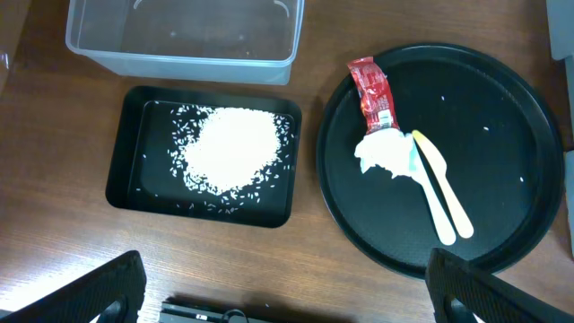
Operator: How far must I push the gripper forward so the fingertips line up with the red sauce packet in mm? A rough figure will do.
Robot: 359 millimeters.
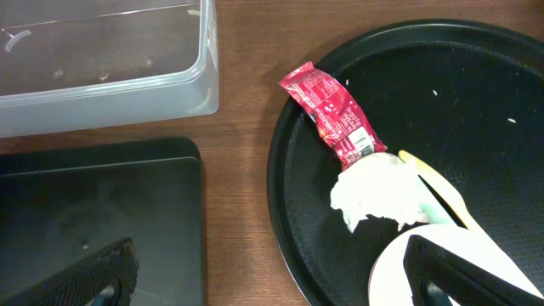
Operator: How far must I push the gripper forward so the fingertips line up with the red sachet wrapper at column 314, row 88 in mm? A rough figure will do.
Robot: 206 millimeters.
